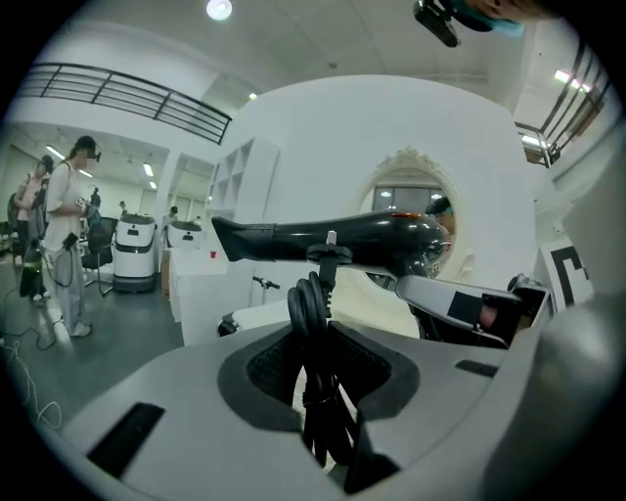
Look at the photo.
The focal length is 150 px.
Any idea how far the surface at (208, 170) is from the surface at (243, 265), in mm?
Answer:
2535 mm
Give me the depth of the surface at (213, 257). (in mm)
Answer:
1321 mm
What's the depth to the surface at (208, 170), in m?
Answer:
2.326 m
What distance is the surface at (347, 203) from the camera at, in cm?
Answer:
73.4 cm
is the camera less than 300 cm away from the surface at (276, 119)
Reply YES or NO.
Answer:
YES
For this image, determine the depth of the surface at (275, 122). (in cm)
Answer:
124.4 cm
